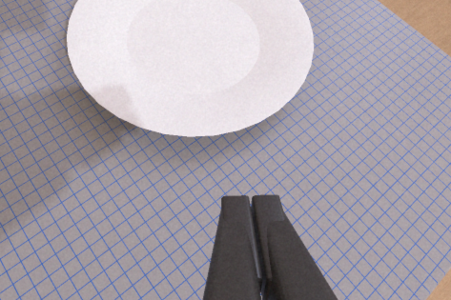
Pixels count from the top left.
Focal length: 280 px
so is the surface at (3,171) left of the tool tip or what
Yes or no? Yes.
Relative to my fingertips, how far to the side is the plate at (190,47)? Left 0.029 metres.
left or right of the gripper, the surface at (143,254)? Left.
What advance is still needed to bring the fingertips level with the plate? 0.214 metres.
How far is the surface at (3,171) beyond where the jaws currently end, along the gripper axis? 0.109 metres.
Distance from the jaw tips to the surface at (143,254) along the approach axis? 0.059 metres.
